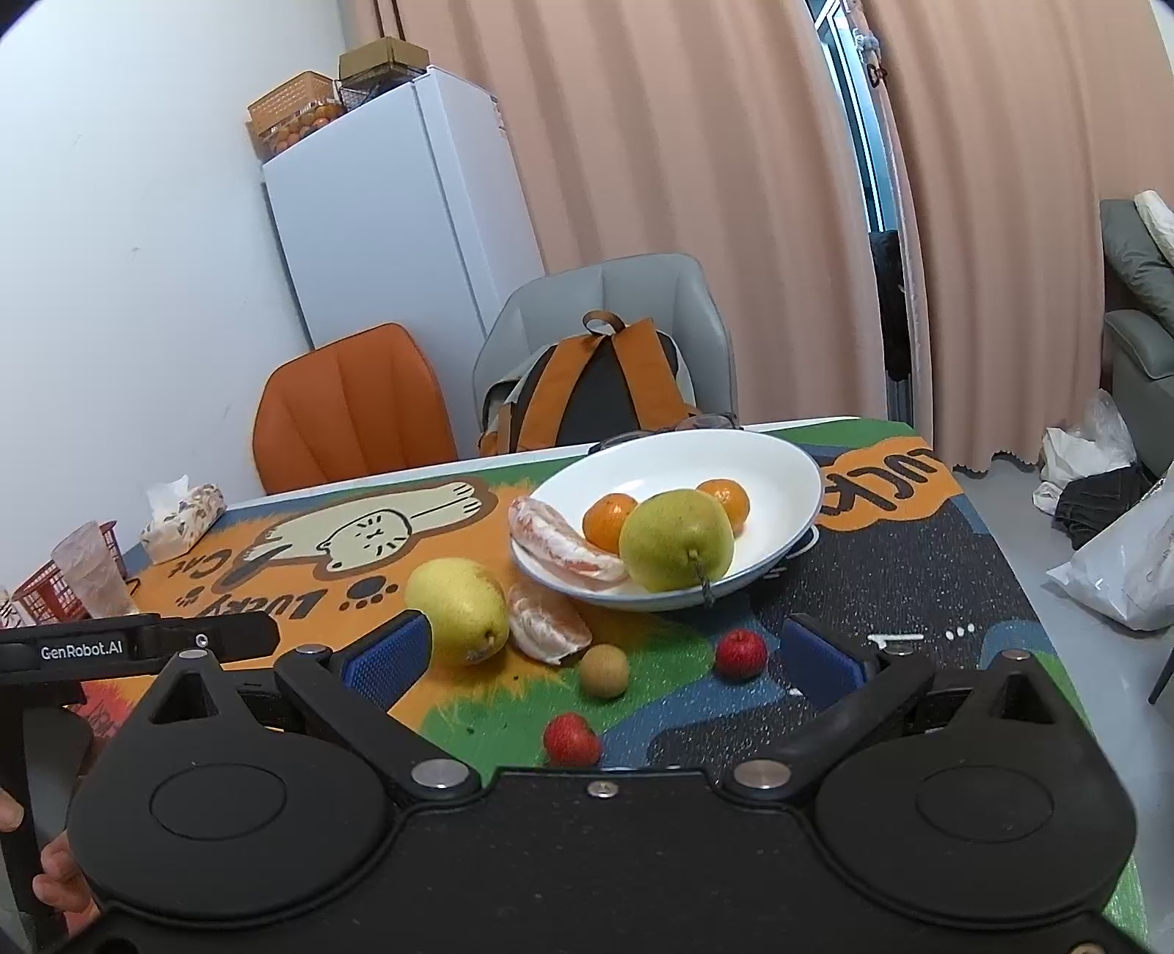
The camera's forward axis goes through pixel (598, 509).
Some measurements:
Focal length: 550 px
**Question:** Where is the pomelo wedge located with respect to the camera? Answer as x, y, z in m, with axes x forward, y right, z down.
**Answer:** (0.324, -0.022, 0.038)

